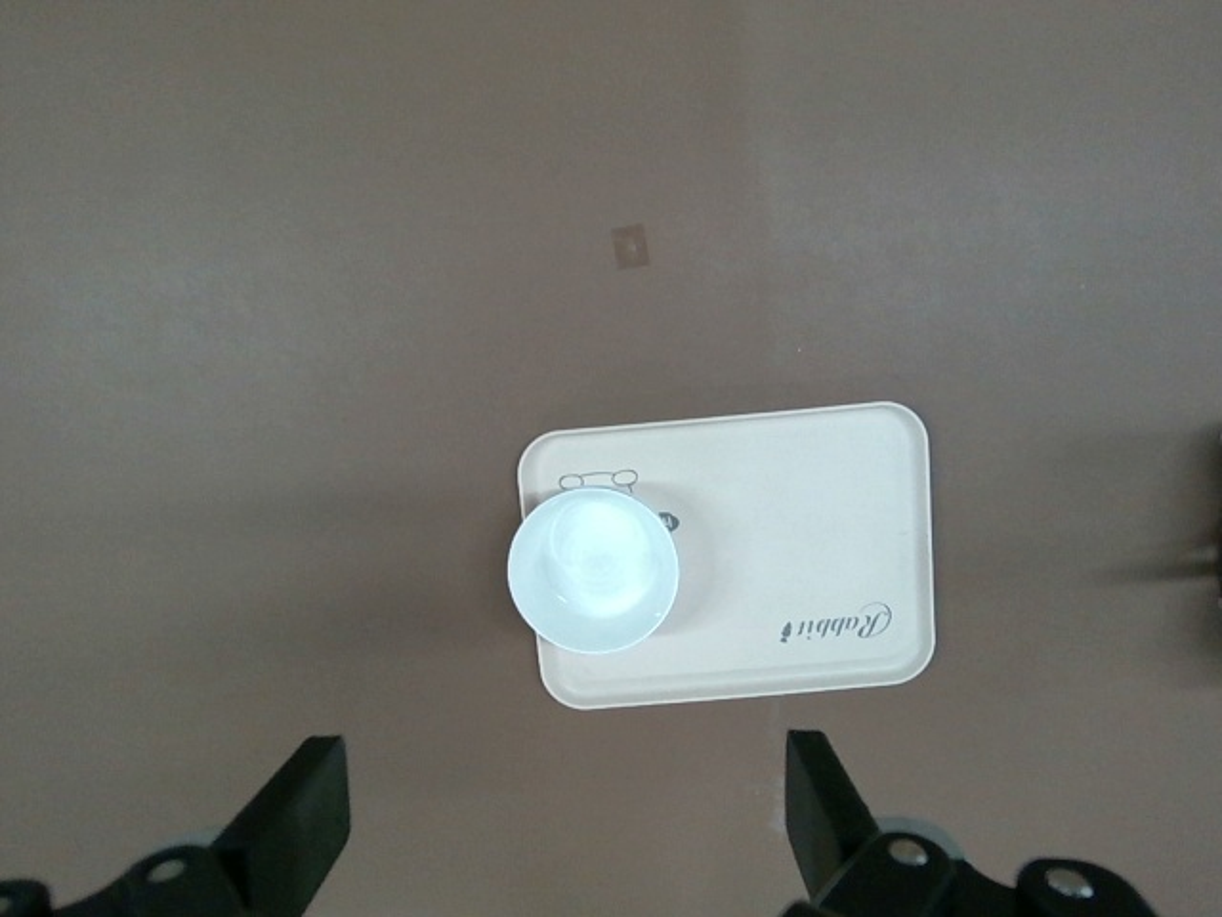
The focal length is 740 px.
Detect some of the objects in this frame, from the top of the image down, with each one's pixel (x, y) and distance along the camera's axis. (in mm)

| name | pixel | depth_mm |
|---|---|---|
| white rectangular tray | [802, 539] | 561 |
| white bowl | [592, 570] | 554 |

